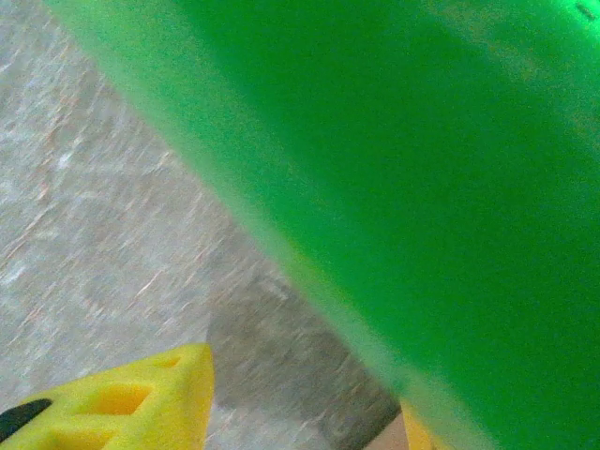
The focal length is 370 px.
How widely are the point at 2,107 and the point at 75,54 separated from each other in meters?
0.031

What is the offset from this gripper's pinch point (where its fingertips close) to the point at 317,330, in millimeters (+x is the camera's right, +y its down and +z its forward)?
(4, 0, 24)

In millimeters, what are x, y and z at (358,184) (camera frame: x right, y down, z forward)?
(17, -12, 113)

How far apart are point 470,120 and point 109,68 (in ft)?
0.395

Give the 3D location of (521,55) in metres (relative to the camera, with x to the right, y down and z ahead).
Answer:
(0.065, -0.050, 0.108)

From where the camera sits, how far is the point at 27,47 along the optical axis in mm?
127

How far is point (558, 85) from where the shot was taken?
10.7 cm

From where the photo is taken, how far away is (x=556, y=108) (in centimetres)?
10.7

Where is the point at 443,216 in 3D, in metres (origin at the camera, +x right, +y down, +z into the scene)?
(0.042, -0.002, 0.109)

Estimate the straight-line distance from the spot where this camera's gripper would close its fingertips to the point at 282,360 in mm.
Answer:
27

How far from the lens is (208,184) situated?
0.122 metres

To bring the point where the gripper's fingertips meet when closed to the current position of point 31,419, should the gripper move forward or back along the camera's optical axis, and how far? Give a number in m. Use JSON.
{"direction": "back", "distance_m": 0.034}

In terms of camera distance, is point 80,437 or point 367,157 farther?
point 367,157

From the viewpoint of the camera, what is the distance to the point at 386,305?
11.2 centimetres

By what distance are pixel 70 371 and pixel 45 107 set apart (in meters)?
0.091

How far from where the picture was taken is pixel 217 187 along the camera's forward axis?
12.1 centimetres

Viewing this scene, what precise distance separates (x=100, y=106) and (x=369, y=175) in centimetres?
9.4

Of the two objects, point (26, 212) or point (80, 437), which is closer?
point (80, 437)

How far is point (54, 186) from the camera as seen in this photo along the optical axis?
12.4 centimetres

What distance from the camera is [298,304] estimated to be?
4.66 inches

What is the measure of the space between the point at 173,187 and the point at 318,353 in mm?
72

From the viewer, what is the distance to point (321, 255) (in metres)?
0.116

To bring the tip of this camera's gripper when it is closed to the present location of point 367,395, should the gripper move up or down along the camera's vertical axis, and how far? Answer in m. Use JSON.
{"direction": "down", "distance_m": 0.020}

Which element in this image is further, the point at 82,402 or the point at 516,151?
the point at 516,151

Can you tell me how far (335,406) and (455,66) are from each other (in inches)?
4.41
